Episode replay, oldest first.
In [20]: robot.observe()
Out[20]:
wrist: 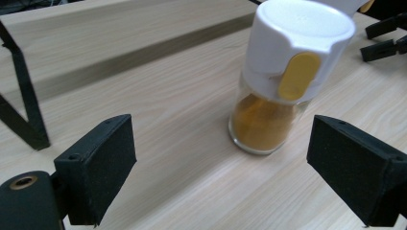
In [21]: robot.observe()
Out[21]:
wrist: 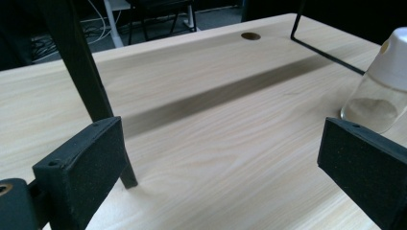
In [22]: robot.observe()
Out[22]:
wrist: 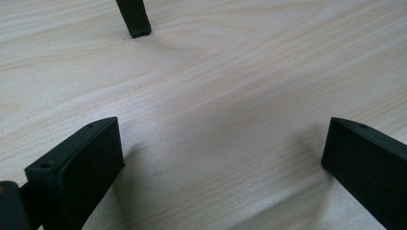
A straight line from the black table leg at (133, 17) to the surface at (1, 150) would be 9.8 cm long.
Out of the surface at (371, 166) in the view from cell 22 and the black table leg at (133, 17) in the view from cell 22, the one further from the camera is the black table leg at (133, 17) in the view from cell 22.
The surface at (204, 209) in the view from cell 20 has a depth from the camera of 15.4 cm.
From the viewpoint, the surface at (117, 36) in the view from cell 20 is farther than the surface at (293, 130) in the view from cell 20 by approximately 10.6 cm.
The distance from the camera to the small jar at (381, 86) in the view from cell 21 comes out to 22.5 cm.
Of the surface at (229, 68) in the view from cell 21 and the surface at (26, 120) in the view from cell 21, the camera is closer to the surface at (26, 120) in the view from cell 21.
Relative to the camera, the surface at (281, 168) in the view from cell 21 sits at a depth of 23.2 cm.
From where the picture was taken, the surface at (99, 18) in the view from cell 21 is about 232.3 cm away.
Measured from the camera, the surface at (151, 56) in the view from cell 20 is 28.9 cm away.
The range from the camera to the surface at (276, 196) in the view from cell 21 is 20.6 cm.
